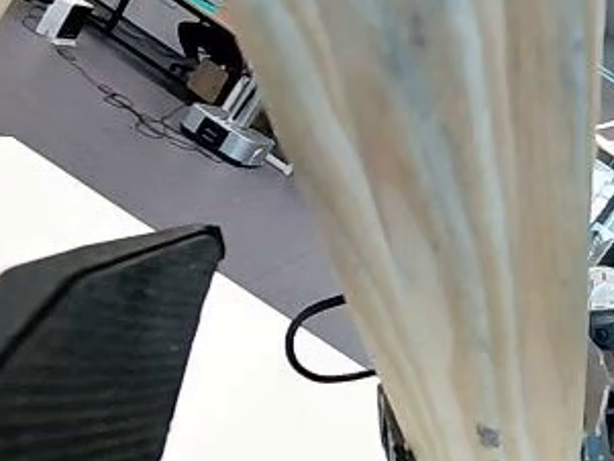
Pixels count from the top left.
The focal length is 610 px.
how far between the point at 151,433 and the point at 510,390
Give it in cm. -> 5.9
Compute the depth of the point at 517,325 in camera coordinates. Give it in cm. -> 9.5
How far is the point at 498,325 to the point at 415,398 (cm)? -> 3.0
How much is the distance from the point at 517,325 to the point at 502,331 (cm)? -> 0.3
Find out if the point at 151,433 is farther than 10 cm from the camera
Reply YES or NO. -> NO.
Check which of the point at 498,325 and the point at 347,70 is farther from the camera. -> point at 498,325
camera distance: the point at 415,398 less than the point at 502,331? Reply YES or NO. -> NO.
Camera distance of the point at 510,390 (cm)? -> 10.7
